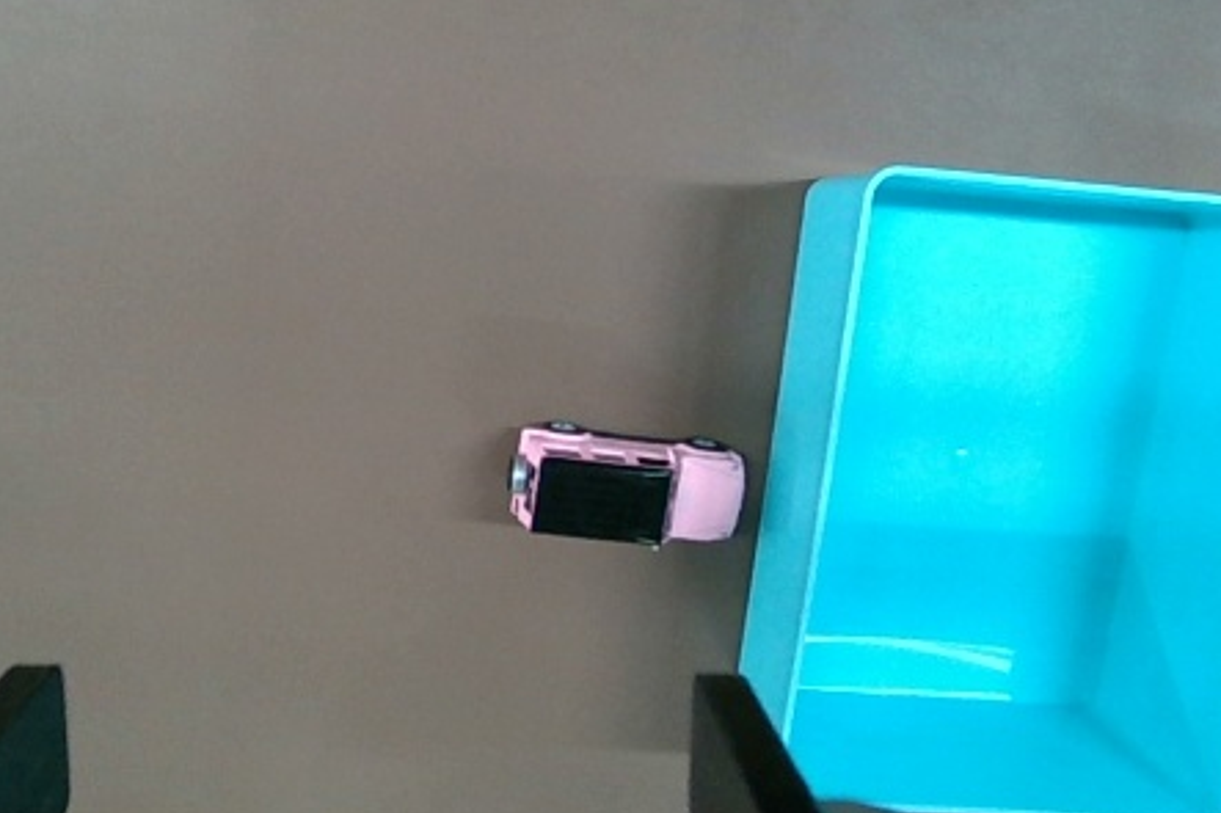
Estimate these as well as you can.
[INFO] the car @ (577, 480) grip opening: 58 mm
[INFO] the car @ (577, 480) camera range: 553 mm
[INFO] Euclidean the car @ (577, 480)–the turquoise bin @ (1054, 389): 284 mm
[INFO] depth reading for the turquoise bin @ (1054, 389): 601 mm
[INFO] the car @ (577, 480) max extent: 128 mm
